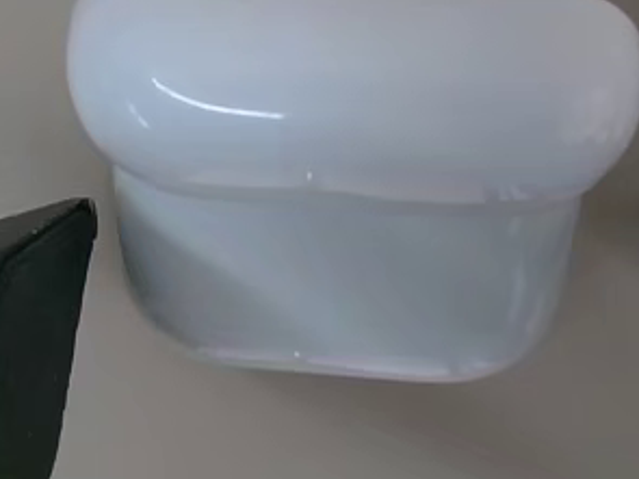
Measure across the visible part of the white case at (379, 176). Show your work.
Real span ≈ 4.4 cm
Edge pixels: (109, 161), (589, 189)
Span in the image = √((589 − 109)² + (189 − 161)²) = 481 px
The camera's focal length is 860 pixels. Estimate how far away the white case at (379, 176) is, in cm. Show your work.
Distance from the camera = focal length × real span / span in the image = 860 × 4.4 / 481 = 7.9 cm
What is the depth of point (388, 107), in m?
0.072
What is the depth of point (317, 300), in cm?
9.0
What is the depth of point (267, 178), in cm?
7.7
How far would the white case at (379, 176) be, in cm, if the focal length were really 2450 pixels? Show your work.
Distance from the camera = focal length × real span / span in the image = 2450 × 4.4 / 481 = 22.4 cm
